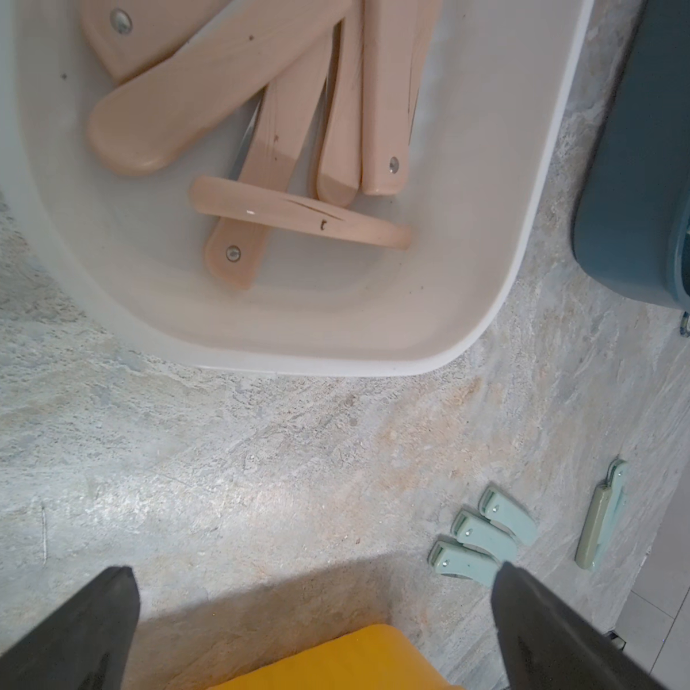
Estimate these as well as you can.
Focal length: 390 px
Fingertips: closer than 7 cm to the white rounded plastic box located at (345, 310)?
Nope.
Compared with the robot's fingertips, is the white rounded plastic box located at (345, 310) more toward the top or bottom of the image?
Top.
